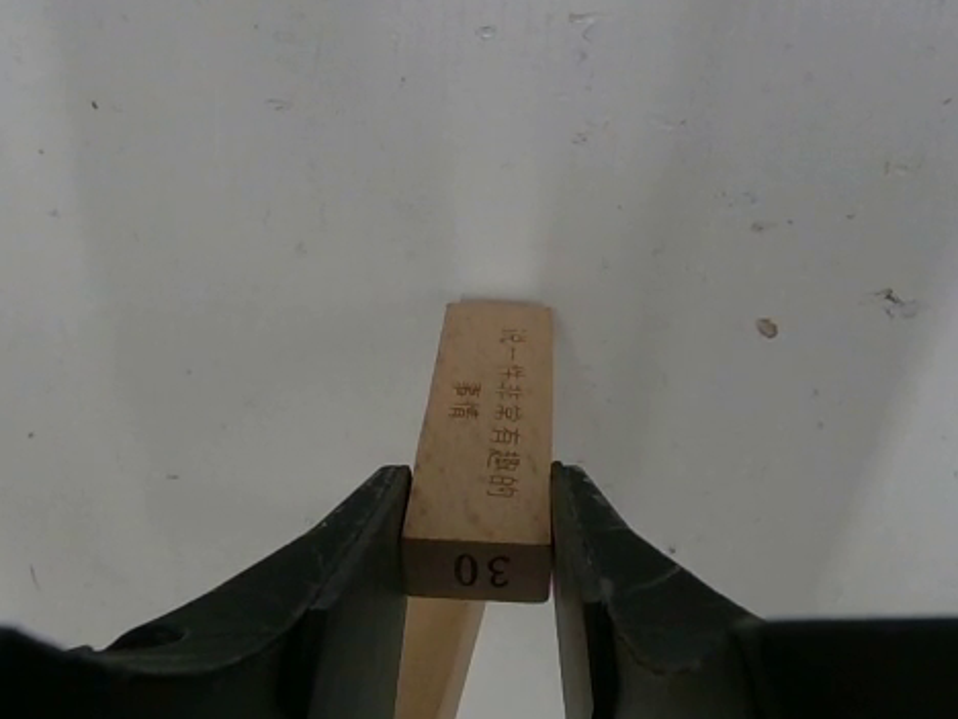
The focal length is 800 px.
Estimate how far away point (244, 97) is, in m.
0.177
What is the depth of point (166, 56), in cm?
17.5
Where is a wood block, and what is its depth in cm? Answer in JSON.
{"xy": [477, 535], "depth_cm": 13.0}
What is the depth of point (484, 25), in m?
0.161
